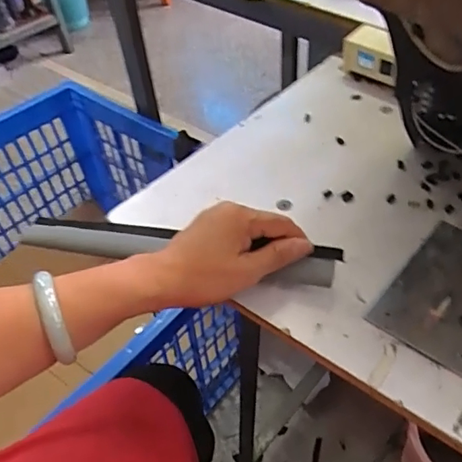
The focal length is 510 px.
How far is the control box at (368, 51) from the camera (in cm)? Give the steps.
Opposite edges: (369, 24), (370, 79)
True size ≈ 6.7 cm
Size in the image = √((370 - 369)² + (79 - 24)²) = 55 px
Depth = focal length · true size / size in the image = 510 · 6.7 / 55 = 62.1 cm
